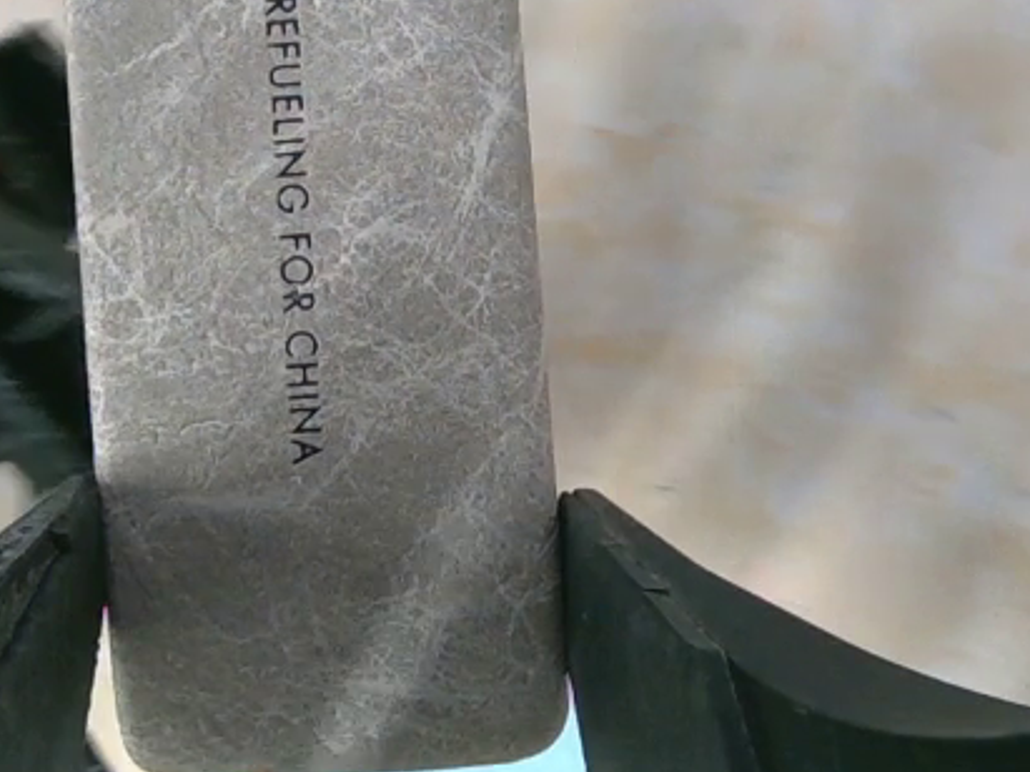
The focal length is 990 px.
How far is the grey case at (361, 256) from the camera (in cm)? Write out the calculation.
Real size ≈ 6.3 cm
Opposite edges: (85, 277), (535, 243)
Size in pixels = √((535 − 85)² + (277 − 243)²) = 451 px
Distance from the camera = focal length × real size ÷ size in pixels = 990 × 6.3 ÷ 451 = 13.8 cm
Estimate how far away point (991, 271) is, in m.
0.20
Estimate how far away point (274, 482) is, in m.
0.14
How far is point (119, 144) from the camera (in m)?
0.14
